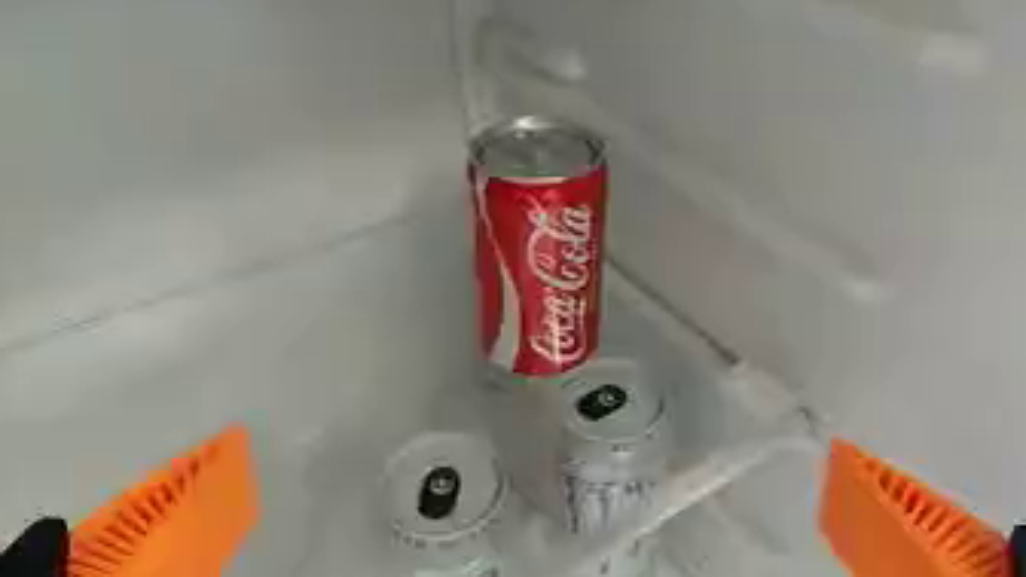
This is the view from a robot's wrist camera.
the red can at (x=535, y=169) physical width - 2.0 inches.
